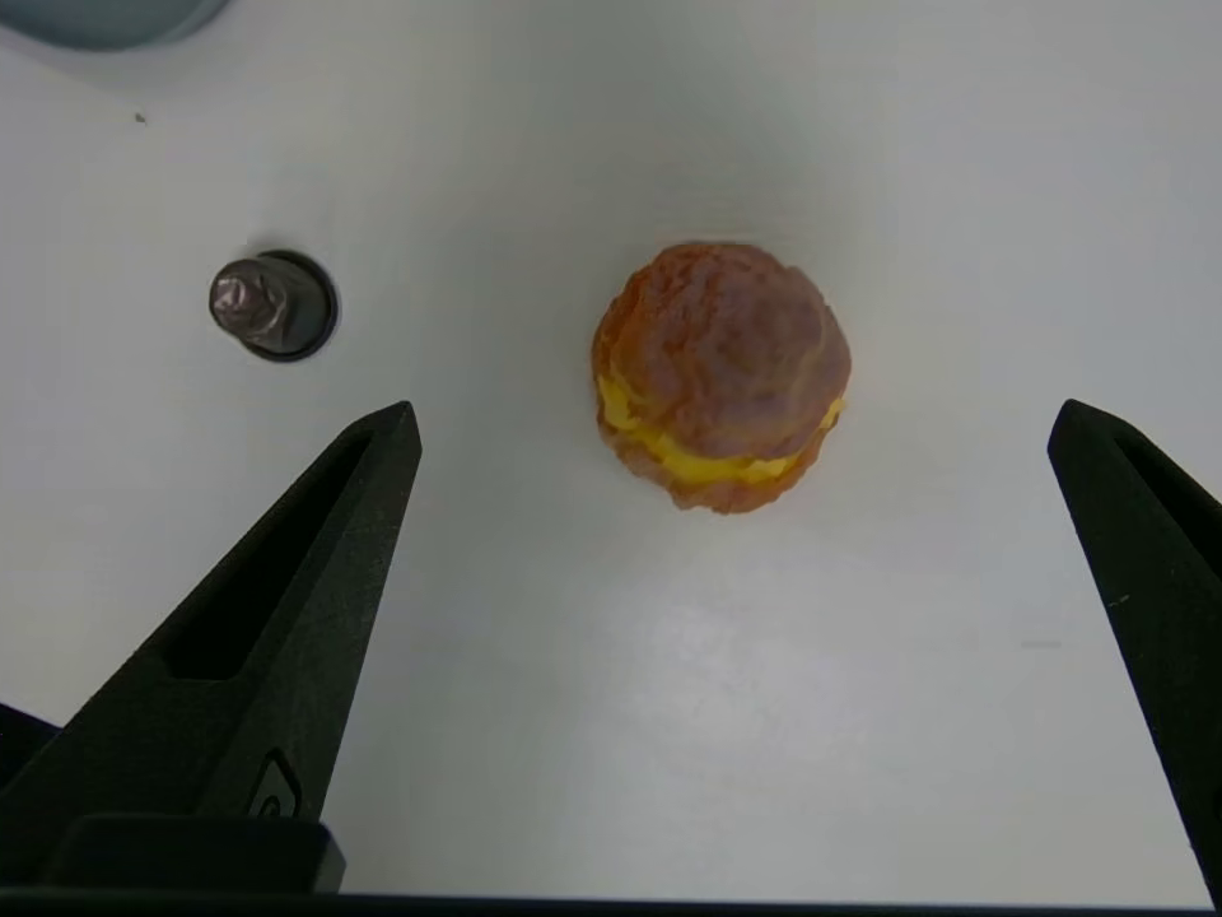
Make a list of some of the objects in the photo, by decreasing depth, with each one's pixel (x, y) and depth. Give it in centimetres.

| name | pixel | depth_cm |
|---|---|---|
| dark metal bolt | [279, 305] | 23.9 |
| brown cream puff | [722, 372] | 21.0 |

